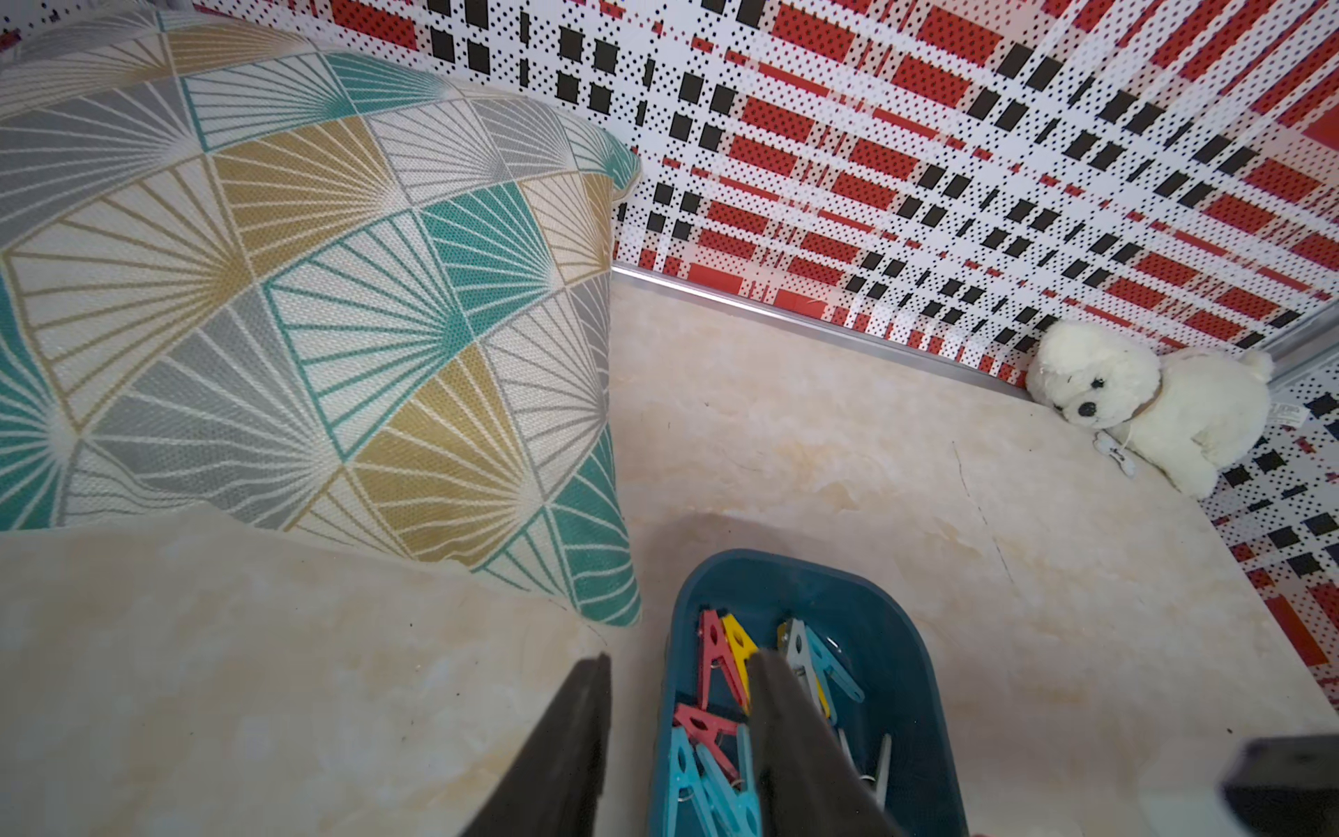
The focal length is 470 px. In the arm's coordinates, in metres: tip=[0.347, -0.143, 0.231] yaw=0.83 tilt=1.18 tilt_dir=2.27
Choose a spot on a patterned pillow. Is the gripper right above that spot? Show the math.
Patterned pillow: pixel (304, 236)
Going straight down, the gripper lands at: (557, 774)
Error right in the picture ≈ -0.150 m
Error up in the picture ≈ 0.162 m
Picture right, in the arm's axes = (cos(yaw), sin(yaw)) = (cos(0.83), sin(0.83)) = (0.675, 0.738)
Picture up, in the arm's axes = (-sin(yaw), cos(yaw)) = (-0.738, 0.675)
Move = error right × picture right + error up × picture up = -0.150 × (0.675, 0.738) + 0.162 × (-0.738, 0.675) = (-0.221, -0.001) m
New position = tip + move = (0.347, -0.143) + (-0.221, -0.001) = (0.126, -0.144) m
Distance to move = √((-0.221)² + (-0.001)²) = 0.221 m
Lined up (within 0.02 m)? 0.221 ≥ 0.02, so no
